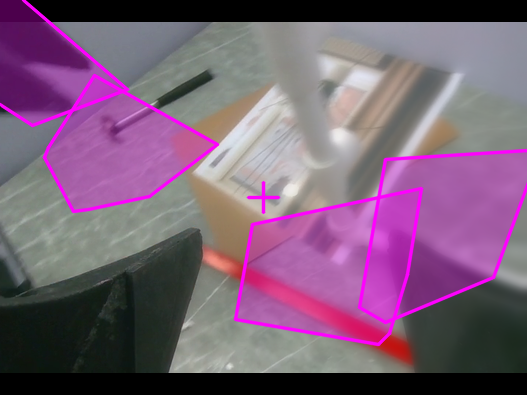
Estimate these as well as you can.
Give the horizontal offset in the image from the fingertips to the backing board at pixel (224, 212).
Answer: 12.2 cm left.
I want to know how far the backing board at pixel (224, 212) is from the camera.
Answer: ~49.4 cm.
